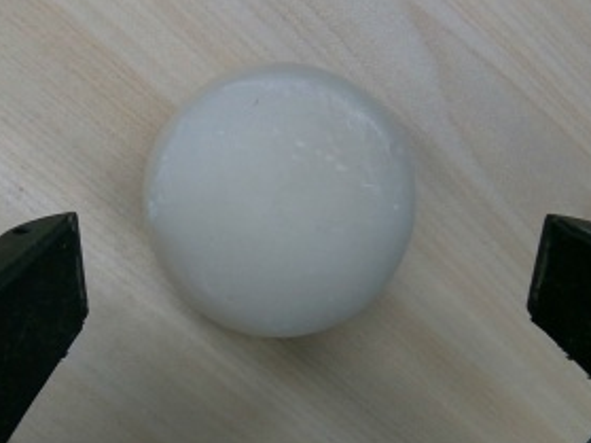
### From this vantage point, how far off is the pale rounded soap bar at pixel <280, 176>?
Roughly 101 millimetres.

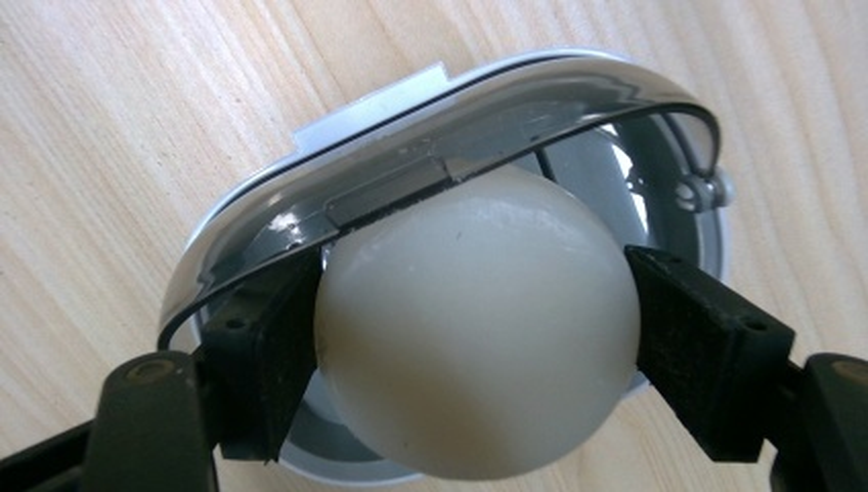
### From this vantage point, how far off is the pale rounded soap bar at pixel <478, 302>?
Roughly 76 millimetres.

